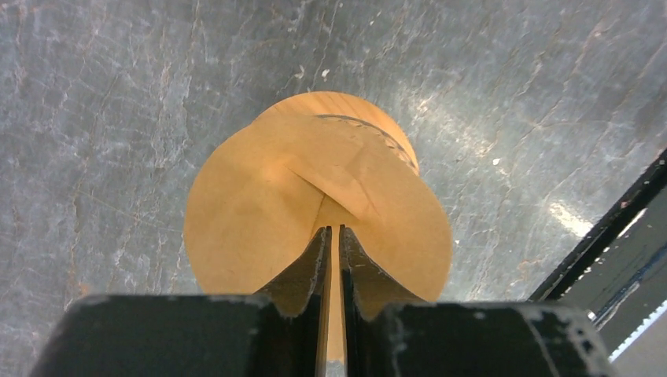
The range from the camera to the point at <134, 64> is 31.8 centimeters.
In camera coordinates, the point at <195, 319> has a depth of 3.2 centimeters.
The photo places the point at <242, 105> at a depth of 33.4 centimeters.
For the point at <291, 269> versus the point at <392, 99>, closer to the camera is the point at <291, 269>.
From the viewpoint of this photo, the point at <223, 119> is 33.6 centimeters away.
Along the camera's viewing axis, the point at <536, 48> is 33.9 centimeters out.
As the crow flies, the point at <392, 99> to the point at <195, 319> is 33.4 centimeters.
